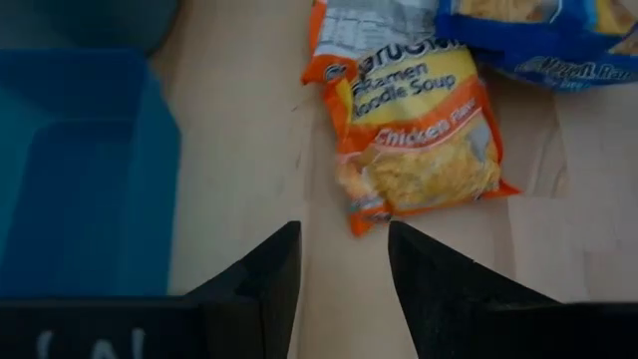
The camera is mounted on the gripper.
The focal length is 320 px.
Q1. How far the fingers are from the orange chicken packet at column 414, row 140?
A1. 0.092 m.

